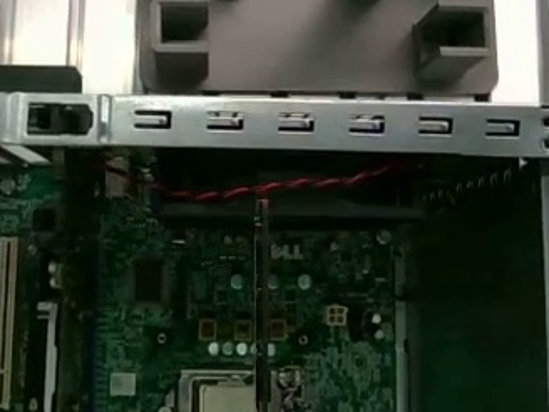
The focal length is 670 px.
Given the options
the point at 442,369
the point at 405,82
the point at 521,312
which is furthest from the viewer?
the point at 405,82

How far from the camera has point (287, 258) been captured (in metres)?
0.360

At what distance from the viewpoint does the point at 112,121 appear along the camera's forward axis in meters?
0.199

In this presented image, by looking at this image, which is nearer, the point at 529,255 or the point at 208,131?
the point at 208,131

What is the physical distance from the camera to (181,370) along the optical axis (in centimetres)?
34.3

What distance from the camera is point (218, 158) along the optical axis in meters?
0.218

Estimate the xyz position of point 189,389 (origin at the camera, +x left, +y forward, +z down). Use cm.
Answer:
(4.4, 34.3, 9.4)

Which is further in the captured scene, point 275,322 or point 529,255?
point 275,322

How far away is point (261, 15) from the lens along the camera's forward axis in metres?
0.377

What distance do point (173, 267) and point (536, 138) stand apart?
201 millimetres

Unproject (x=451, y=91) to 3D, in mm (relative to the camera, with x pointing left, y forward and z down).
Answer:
(-101, 387, -66)

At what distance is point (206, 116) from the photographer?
20.2 cm

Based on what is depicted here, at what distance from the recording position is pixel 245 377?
34.6 centimetres

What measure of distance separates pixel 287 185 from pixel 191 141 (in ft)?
0.111

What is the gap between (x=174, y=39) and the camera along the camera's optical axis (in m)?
0.363

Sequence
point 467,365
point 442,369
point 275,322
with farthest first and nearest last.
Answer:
point 275,322 > point 442,369 > point 467,365

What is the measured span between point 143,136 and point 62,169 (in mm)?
96

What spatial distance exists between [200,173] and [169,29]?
162 millimetres

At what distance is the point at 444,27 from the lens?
1.206 ft

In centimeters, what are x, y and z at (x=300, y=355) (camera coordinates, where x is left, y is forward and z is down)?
(-1.3, 35.7, 7.9)

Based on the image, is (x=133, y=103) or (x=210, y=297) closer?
(x=133, y=103)

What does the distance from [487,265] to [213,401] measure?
0.157 meters

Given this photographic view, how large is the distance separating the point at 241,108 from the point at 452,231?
14.5 centimetres
